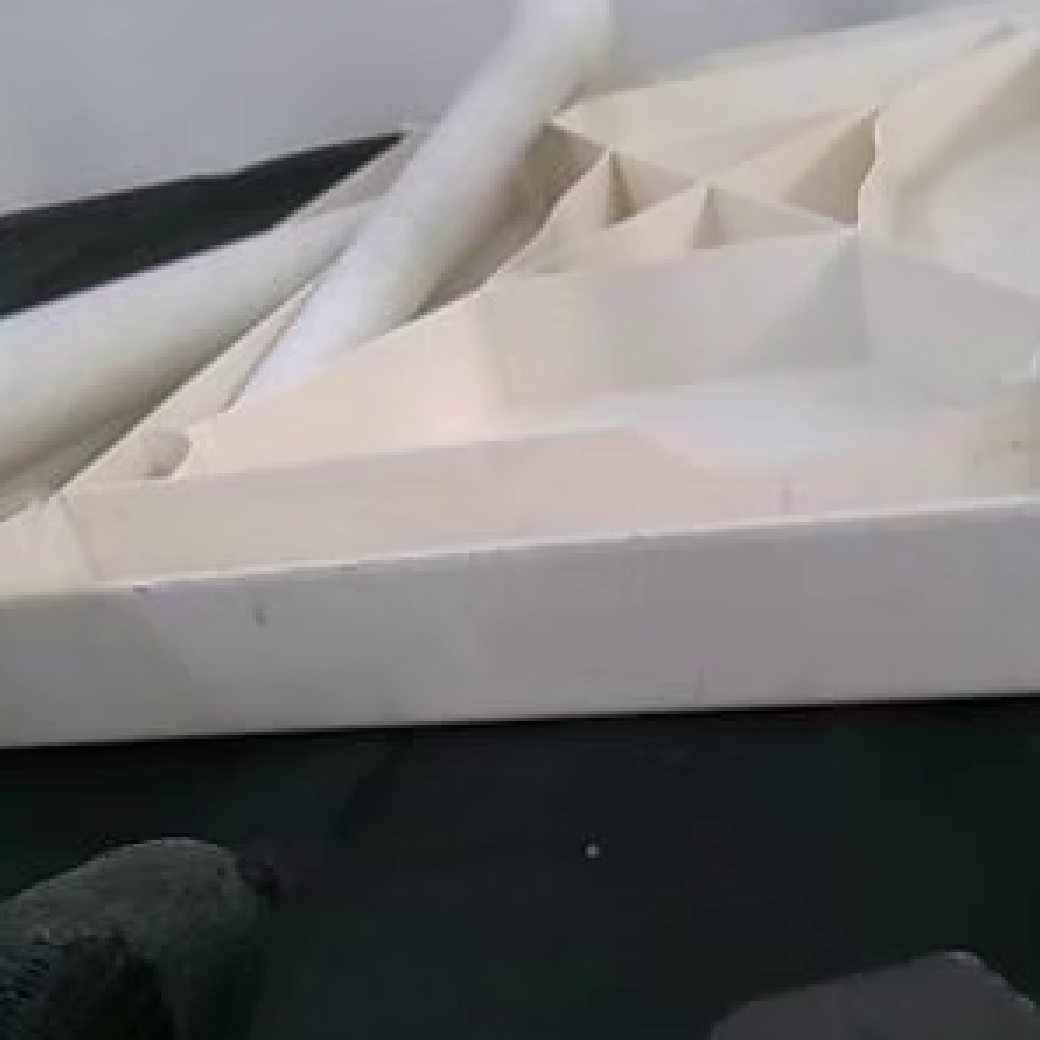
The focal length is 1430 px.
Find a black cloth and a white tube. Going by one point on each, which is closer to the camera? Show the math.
Black cloth: pixel (530, 912), depth: about 20.8 cm
White tube: pixel (446, 197), depth: about 43.4 cm
Compare the depths: 20.8 < 43.4
Closer to the camera: black cloth
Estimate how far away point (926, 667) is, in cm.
21.4
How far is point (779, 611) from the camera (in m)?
0.212
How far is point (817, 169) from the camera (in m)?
0.418
